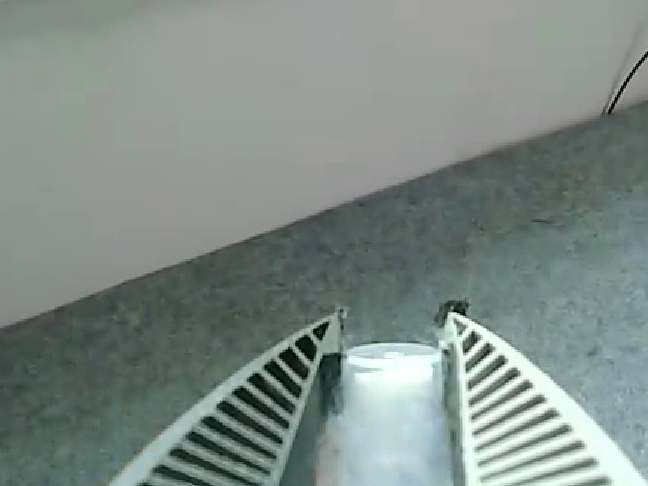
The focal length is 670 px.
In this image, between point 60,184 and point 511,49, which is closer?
point 60,184

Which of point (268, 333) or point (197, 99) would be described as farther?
point (268, 333)

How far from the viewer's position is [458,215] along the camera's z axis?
0.578 metres

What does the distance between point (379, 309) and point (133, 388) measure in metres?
0.181

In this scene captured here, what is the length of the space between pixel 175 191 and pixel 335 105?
0.136m

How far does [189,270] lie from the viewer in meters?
0.537

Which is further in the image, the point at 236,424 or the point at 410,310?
the point at 410,310

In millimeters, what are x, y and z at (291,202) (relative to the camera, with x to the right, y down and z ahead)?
(-27, -34, 557)

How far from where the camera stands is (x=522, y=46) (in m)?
0.564

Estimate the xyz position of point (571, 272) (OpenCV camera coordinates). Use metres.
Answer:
(0.199, 0.023, 0.530)

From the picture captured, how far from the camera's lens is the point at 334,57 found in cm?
48.2

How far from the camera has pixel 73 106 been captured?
419 millimetres

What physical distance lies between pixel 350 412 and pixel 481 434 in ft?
0.104

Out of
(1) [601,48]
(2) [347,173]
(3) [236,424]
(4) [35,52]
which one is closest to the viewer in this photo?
(3) [236,424]

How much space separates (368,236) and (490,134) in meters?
0.165

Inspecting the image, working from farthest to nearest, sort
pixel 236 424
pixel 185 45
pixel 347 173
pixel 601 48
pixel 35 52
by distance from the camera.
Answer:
pixel 601 48, pixel 347 173, pixel 185 45, pixel 35 52, pixel 236 424

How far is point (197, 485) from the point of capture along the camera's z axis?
9.1 cm

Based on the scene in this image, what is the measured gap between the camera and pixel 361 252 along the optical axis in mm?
549

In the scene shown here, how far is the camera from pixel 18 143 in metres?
0.419

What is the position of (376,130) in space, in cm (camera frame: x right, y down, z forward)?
(4.3, -9.3, 54.9)

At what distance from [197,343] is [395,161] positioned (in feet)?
0.755

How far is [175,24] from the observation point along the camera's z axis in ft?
1.356

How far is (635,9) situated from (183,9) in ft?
1.391
